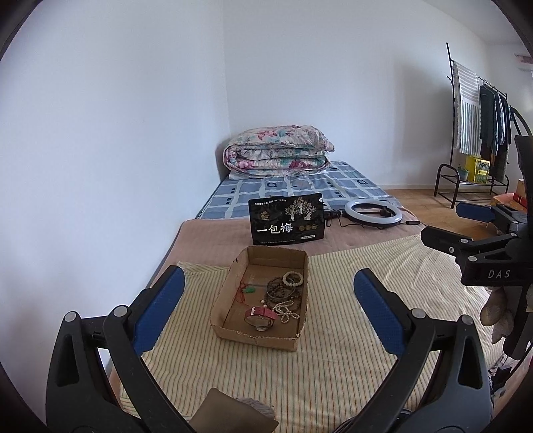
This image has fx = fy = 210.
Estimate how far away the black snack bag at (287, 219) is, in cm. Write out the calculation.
Actual size ≈ 23.8 cm
Endpoints: (250, 223), (324, 216)
Size in pixels = sqrt((324 - 250)^2 + (223 - 216)^2) = 74 px
Distance from the camera = focal length * actual size / size in pixels = 210 * 23.8 / 74 = 67.5 cm
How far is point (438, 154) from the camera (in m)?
1.687
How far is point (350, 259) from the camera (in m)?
0.547
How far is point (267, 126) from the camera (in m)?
1.689
